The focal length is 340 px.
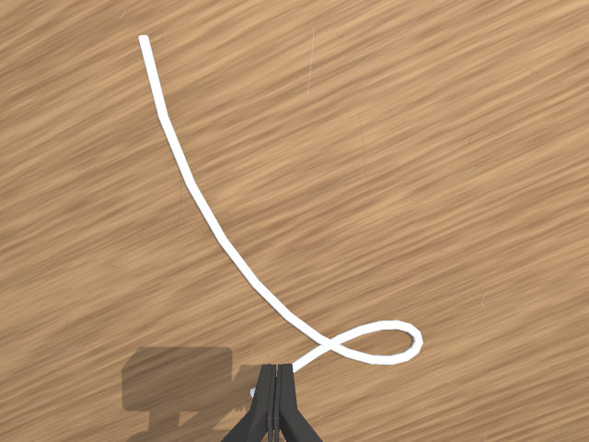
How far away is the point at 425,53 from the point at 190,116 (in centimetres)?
15.4

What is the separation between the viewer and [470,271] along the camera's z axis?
0.758 ft

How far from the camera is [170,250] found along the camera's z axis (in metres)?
0.235

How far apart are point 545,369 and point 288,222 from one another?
207mm

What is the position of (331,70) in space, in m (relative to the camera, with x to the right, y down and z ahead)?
(0.024, -0.095, 0.216)

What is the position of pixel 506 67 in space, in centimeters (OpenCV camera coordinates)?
(13.2, -9.5, 21.3)

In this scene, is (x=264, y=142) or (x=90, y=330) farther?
(x=90, y=330)

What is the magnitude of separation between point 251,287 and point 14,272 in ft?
0.549

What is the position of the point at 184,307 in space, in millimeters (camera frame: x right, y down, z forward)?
(-77, 60, 240)

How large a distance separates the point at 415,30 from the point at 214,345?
247 millimetres

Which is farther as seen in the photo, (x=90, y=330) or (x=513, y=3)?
(x=90, y=330)

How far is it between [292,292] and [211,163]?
103 mm

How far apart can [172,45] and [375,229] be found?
6.93 inches

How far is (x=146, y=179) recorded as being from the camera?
228 millimetres

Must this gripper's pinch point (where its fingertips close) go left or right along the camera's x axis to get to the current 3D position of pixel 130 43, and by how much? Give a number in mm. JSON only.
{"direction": "left", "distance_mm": 96}

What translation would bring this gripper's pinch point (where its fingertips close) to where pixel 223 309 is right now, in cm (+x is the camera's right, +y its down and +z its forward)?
(-4.2, -0.9, 8.0)

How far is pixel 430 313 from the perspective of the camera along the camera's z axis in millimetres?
236

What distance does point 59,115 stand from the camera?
0.735 feet

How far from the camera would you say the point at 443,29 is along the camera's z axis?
0.211 m

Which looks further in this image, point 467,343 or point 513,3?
point 467,343

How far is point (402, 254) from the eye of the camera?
9.08 inches

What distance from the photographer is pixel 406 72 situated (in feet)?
0.704

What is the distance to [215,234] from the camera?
0.226 metres

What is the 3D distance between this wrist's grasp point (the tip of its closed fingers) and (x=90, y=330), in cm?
16.2
